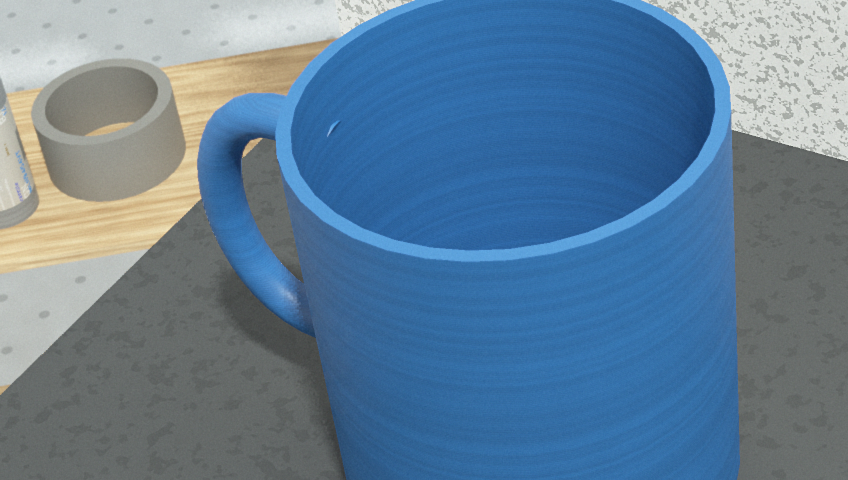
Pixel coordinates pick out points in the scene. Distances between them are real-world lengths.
- The spot at <563, 0> to the spot at <653, 104>, how far? Roughly is fine.
- 1in
- The mug located at <495, 172> to the spot at <82, 236>, how far?
A. 17in
B. 34in
- B. 34in
- The spot at <715, 174> to the spot at <815, 240>, how far?
A. 5in
B. 1in
C. 3in
- A. 5in
- The spot at <455, 393> to the spot at <163, 354>, how far?
A. 11in
B. 5in
- B. 5in
- How far away does the mug located at <495, 172> sit from the point where this was shot?
A. 9in
B. 18in
- B. 18in
- is the spot at <815, 240> closer than 33in to the camera
A. Yes
B. No
- A. Yes
- Compute the depth of the spot at <455, 393> in camera coordinates.
A. 3in
B. 15in
C. 1in
D. 7in
- B. 15in
